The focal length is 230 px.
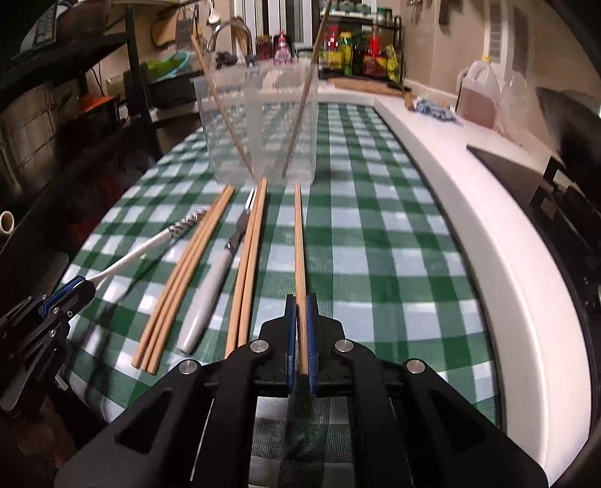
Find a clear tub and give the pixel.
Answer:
[259, 124]

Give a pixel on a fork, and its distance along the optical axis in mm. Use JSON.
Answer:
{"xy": [210, 293], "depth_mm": 170}

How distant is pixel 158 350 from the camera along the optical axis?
5.42 inches

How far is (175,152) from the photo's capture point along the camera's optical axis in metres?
0.411

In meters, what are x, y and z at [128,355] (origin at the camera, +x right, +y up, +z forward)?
(-0.142, -0.091, 0.135)

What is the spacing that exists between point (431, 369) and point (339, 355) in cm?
3.4

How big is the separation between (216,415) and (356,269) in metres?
0.166

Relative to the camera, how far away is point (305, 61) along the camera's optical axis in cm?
86.8

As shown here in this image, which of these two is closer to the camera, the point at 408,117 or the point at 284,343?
the point at 284,343

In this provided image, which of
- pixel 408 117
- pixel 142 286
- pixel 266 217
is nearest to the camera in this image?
pixel 142 286

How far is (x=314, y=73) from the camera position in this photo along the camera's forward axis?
0.619 feet

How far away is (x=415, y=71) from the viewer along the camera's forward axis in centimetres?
66.0

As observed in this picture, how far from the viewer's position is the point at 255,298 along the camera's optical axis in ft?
0.584

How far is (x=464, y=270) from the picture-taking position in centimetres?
18.6

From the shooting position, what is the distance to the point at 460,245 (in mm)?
208

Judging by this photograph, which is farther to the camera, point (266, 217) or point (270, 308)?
point (266, 217)

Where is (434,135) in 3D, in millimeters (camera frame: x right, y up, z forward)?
(231, 190, 315)

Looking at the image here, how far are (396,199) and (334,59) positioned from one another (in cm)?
93.4

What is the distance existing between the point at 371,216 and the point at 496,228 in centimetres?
13.6
